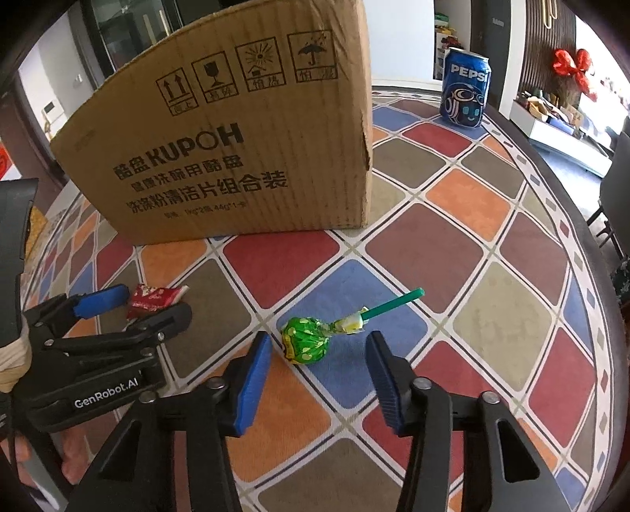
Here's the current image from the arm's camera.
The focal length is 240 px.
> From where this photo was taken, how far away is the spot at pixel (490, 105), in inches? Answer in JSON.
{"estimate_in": 11.1}
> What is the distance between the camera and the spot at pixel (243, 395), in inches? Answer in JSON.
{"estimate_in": 2.8}
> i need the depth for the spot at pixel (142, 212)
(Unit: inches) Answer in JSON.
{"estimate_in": 5.9}
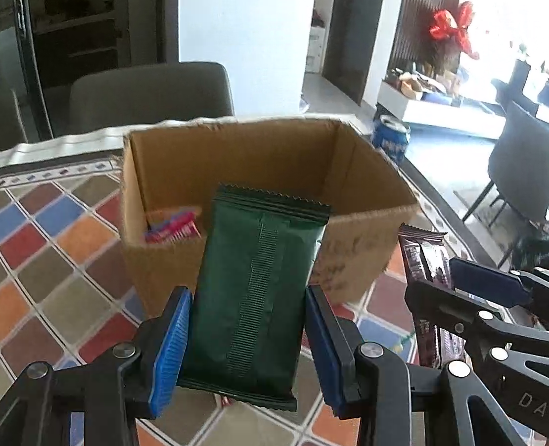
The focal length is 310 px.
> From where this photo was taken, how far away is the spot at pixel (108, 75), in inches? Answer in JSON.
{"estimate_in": 20.7}
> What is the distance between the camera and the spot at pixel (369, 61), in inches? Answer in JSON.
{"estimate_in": 102.8}
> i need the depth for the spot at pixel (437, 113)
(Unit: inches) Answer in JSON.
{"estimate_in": 85.2}
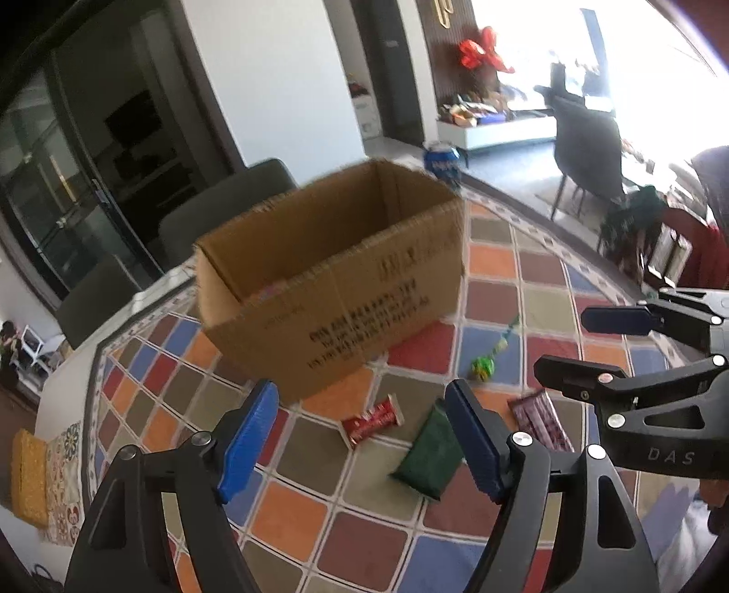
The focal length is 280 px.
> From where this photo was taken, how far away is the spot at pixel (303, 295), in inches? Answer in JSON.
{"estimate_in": 7.5}
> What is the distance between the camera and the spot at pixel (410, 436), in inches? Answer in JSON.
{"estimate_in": 9.5}
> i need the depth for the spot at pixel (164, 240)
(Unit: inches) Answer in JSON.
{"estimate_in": 21.5}
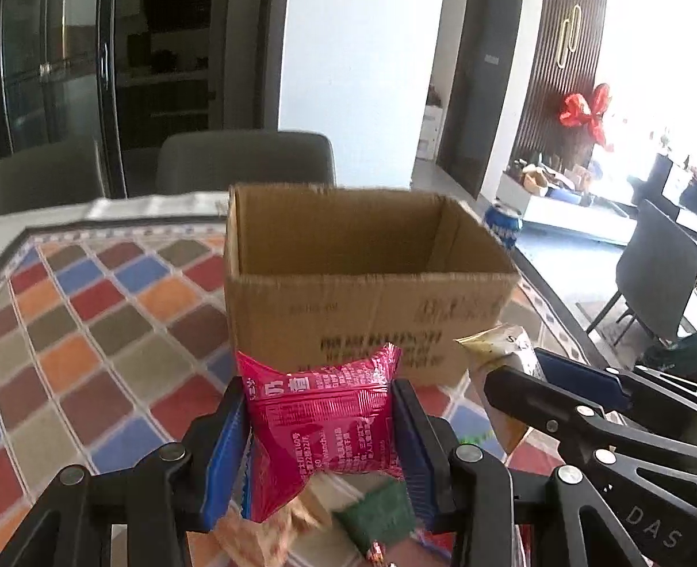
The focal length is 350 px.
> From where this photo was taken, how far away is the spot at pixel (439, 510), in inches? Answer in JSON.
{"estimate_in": 2.6}
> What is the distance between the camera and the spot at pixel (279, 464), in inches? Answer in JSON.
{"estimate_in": 4.0}
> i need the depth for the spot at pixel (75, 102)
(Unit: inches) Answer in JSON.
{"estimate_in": 75.3}
